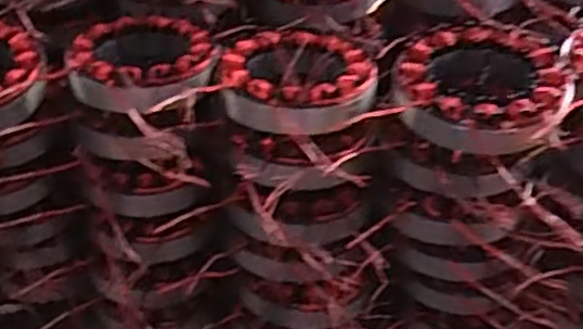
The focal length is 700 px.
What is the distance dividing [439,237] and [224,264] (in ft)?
0.41

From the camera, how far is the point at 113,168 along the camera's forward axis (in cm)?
39.9

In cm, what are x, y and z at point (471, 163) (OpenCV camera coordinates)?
(9.5, -0.1, 38.5)

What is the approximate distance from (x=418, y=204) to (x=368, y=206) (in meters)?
0.03

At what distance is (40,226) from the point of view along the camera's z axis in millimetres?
422

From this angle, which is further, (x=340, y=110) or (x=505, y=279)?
(x=505, y=279)

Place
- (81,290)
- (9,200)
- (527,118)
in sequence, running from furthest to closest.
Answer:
(81,290) → (9,200) → (527,118)

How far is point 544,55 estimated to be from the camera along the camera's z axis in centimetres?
39.0

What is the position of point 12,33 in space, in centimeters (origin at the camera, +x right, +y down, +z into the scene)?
(-16.7, -7.9, 40.2)

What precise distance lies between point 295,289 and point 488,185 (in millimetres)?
130

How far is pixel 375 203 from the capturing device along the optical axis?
410mm

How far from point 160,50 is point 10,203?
132mm

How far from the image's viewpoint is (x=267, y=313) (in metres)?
0.43

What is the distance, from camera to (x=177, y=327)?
0.45 metres

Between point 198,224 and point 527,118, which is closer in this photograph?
point 527,118

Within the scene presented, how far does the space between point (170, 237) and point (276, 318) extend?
0.266 ft

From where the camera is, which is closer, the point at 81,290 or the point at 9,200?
the point at 9,200

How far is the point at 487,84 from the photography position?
430 mm

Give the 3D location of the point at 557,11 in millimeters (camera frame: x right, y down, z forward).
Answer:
(165, -96, 458)

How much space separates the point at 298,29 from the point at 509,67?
12.5 centimetres

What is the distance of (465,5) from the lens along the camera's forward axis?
473 mm

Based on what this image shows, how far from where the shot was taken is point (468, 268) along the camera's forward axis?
419 millimetres

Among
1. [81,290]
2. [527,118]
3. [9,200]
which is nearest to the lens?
[527,118]
